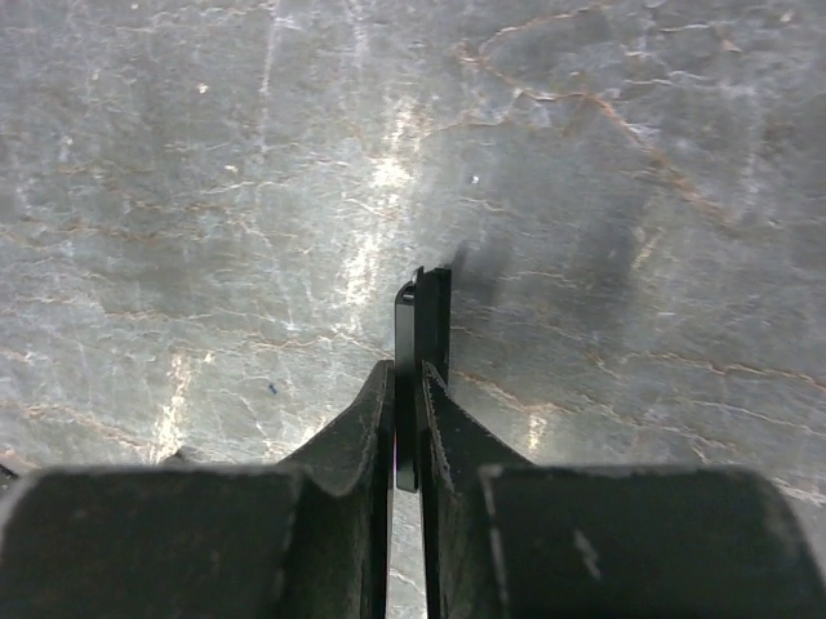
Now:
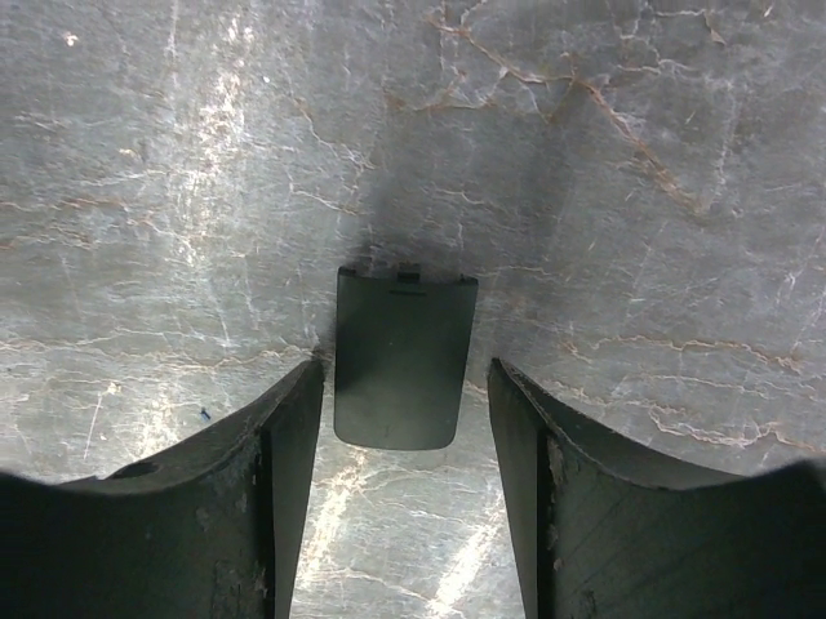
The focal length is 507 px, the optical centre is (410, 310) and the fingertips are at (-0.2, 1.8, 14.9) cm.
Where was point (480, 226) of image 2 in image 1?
[501, 232]
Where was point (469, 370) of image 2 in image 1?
[493, 372]
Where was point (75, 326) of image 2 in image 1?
[188, 304]
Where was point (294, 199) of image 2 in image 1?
[345, 205]
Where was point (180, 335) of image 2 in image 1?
[257, 317]
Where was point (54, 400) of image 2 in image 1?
[171, 363]
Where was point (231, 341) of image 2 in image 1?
[294, 325]
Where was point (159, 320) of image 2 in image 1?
[244, 303]
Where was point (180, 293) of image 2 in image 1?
[259, 281]
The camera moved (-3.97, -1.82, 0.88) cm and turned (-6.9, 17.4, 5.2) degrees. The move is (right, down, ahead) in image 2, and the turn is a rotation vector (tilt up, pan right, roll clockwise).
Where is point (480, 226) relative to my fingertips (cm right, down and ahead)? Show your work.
Match in image 1: (501, 232)
Lens distortion: small
Corrected for the turn = (501, 232) rotated by (6.9, -17.4, -5.2) degrees = (336, 167)
Disparity in x = 336 − 480 = -144 px
Pixels from centre = 336 − 410 = -74 px
Depth = (focal length × move right − pixels from centre × move ahead) / disparity = (507 × (-3.97) − (-74) × 0.88) / (-144) = (-2012.79 − (-65.12)) / (-144) = -1947.67 / (-144) = 13.5 cm
Right of the camera = (x − centre x) × depth / focal length = (480 − 410) × 13.5 / 507 = 1.9 cm
Down from the camera = (y − centre y) × depth / focal length = (226 − 310) × 13.5 / 507 = -2.2 cm
From the fingertips = (right, down, depth) − fingertips = (1.9, -2.2, 13.5) − (-0.2, 1.8, 14.9) = (2.1, -4.0, -1.4) cm
Between the fingers? no
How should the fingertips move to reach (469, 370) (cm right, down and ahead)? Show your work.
Match in image 1: (493, 372)
Lens distortion: small
Corrected for the turn = (493, 372) rotated by (6.9, -17.4, -5.2) degrees = (340, 309)
Disparity in x = 340 − 469 = -129 px
Pixels from centre = 340 − 410 = -70 px
Depth = (focal length × move right − pixels from centre × move ahead) / disparity = (507 × (-3.97) − (-70) × 0.88) / (-129) = (-2012.79 − (-61.6)) / (-129) = -1951.19 / (-129) = 15.1 cm
Right of the camera = (x − centre x) × depth / focal length = (469 − 410) × 15.1 / 507 = 1.8 cm
Down from the camera = (y − centre y) × depth / focal length = (370 − 310) × 15.1 / 507 = 1.8 cm
From the fingertips = (right, down, depth) − fingertips = (1.8, 1.8, 15.1) − (-0.2, 1.8, 14.9) = (2.0, 0.0, 0.2) cm
Between the fingers? yes
